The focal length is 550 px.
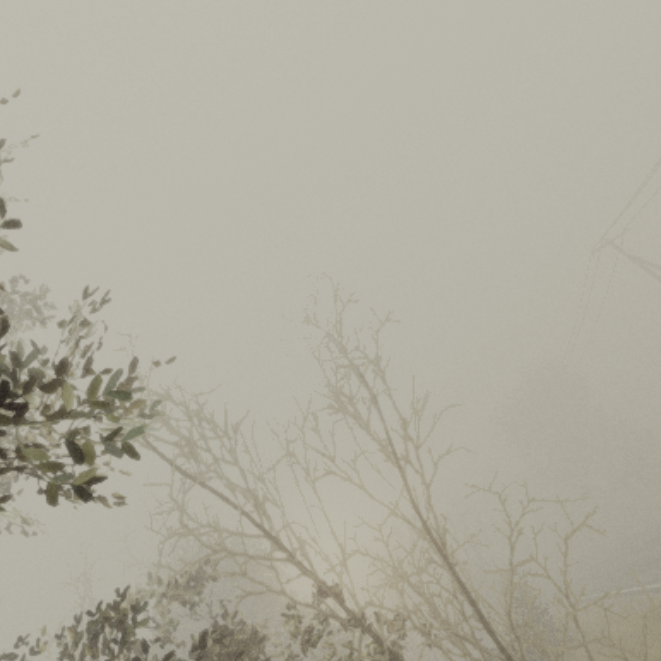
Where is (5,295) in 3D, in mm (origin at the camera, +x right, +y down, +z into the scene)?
(-5144, -573, 8227)

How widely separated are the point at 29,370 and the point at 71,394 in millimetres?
1324

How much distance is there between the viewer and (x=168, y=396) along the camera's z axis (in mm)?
8551

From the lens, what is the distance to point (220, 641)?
20.5 ft

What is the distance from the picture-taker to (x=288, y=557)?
8.73m

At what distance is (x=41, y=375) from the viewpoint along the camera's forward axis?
4148 millimetres

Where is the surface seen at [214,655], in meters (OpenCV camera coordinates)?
(-1.83, 4.92, 8.68)

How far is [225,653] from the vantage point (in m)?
8.55

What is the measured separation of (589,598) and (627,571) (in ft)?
12.2
